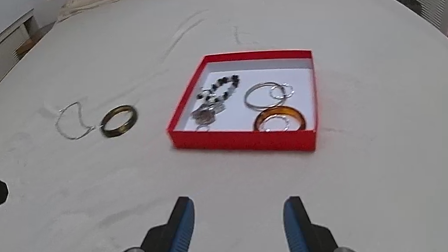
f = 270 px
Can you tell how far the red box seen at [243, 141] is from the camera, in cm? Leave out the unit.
34.4
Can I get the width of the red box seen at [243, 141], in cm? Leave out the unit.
21.2
